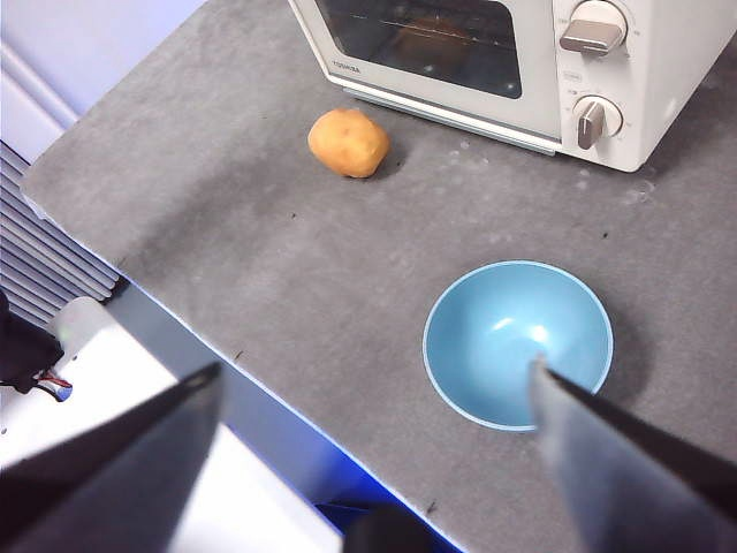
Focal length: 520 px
**From this vantage point, how far off is the cream Toshiba oven at (484, 52)? I need it in millimetres.**
410

**Looking at this photo, what's the depth of the spot at pixel (616, 386)? I need it in millimetres.**
361

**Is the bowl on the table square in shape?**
No, the bowl is round.

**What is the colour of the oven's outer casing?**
The oven's outer casing is cream-white.

**Could you estimate how far the empty blue bowl at (518, 341) is from the camera? I need it in millimetres.**
397

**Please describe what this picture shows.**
The picture shows a countertop oven, a potato-like object and a bowl on a grey surface, with dark gripper fingers visible at the lower edge.

